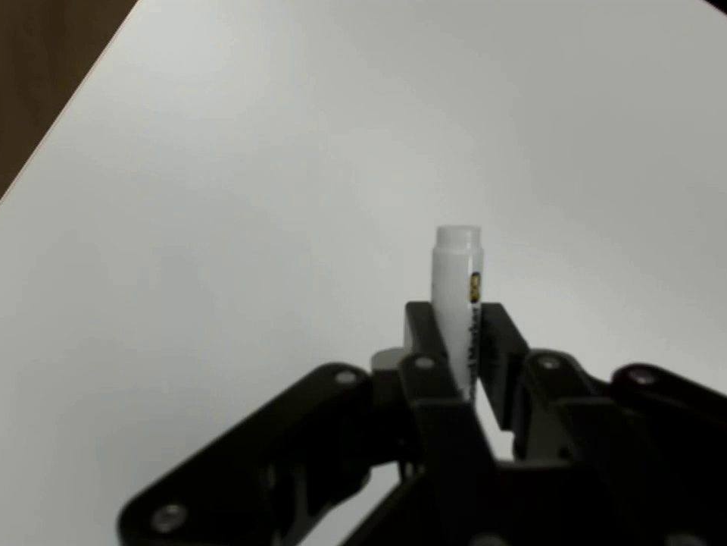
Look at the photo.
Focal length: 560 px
Query: In this picture, how far from the camera is pixel [719, 356] (inches)? Leave out the unit.
Result: 15.9
Query: Let me check the distance from pixel [118, 80] to pixel [357, 76]. (in inches) Leave out the unit.
Result: 6.5
Query: what is distance of pixel [99, 76] to the camera
(in inches) Leave out the unit.
Result: 15.0
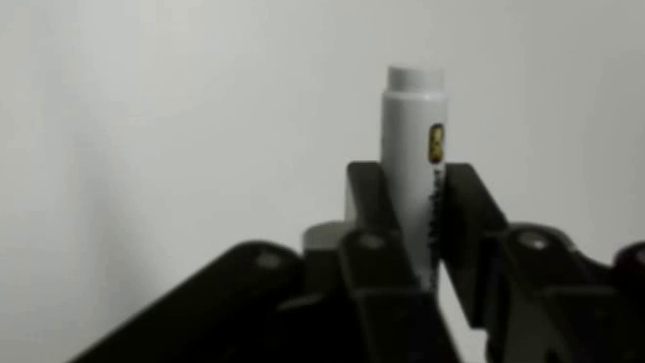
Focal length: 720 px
Query: In this picture, how far from the camera is pixel [260, 274] (inches)? Leave out the unit.
Result: 4.6
Query: Let me check the distance from pixel [260, 274] to pixel [341, 139]. (in inches) Leave out the unit.
Result: 9.2
Query: what is distance of pixel [341, 139] to the camera
(in inches) Leave out the unit.
Result: 13.6
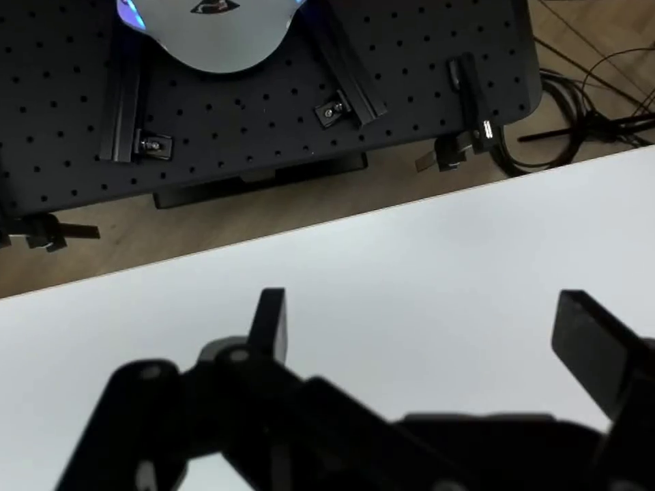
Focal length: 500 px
Query: In this picture, how far from the camera is pixel [241, 145] (inches)? Leave out the unit.
Result: 20.7
Query: Let me check the distance from pixel [419, 273] to pixel [241, 145]. (in inches) Leave out the unit.
Result: 13.4
Query: what is distance of pixel [256, 253] to the camera
(in inches) Leave out the unit.
Result: 28.0
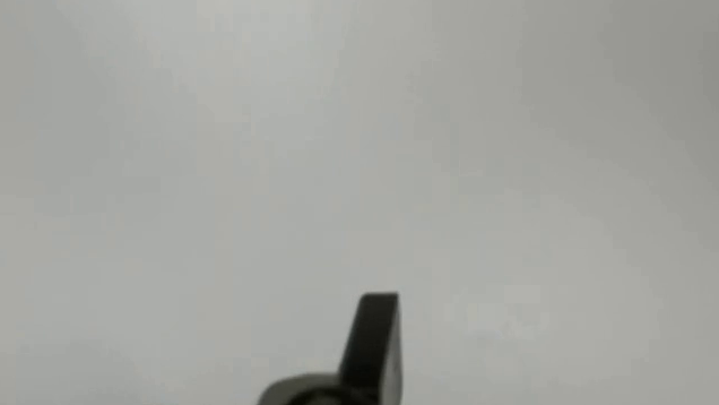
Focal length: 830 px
Query: In this picture, how far from the camera is pixel [205, 166] (inches)? Leave out the unit.
Result: 14.5
Query: Let me check the distance from pixel [514, 6] to pixel [537, 17]. (in inches) Leave out the unit.
Result: 0.5
Query: what is distance of pixel [157, 74] to the camera
(in inches) Leave out the unit.
Result: 15.1
